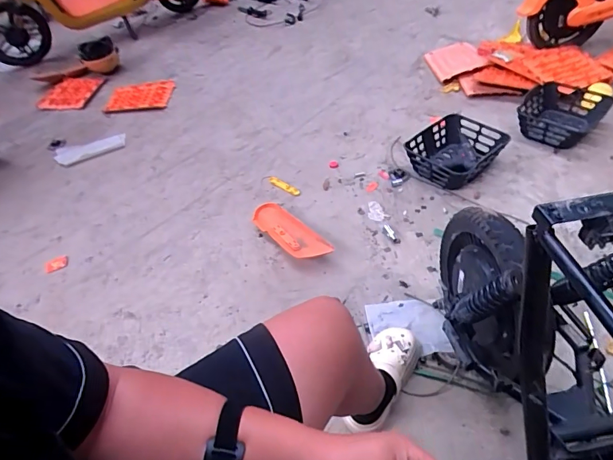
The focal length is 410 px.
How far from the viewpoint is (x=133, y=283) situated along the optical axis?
133.9cm

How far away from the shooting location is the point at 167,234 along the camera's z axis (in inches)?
57.97

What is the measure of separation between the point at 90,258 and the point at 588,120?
2.136 m

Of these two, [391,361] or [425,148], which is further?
[425,148]

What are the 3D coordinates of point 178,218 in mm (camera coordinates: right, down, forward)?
(-478, -42, 1527)

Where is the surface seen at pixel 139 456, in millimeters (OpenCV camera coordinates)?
(-159, 215, 390)

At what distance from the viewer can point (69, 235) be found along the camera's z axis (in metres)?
1.523

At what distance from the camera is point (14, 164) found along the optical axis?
5.896ft

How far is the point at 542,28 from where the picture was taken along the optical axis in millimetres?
2277

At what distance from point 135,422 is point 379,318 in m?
0.869

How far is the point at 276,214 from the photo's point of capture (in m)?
1.465

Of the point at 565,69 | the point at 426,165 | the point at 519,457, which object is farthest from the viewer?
the point at 565,69

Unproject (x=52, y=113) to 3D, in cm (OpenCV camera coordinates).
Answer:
(-131.5, -60.5, 212.3)

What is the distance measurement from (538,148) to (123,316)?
67.28 inches

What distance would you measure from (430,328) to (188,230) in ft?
2.903

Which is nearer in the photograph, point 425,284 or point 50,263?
point 425,284

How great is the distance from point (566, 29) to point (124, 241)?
8.078ft

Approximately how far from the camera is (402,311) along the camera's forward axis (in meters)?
1.181

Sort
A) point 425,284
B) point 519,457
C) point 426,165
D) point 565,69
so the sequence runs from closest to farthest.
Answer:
point 519,457, point 425,284, point 426,165, point 565,69

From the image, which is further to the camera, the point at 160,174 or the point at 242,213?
the point at 160,174

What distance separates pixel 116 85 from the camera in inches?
86.93

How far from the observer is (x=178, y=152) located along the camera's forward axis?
1.788m

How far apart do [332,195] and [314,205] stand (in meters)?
0.096
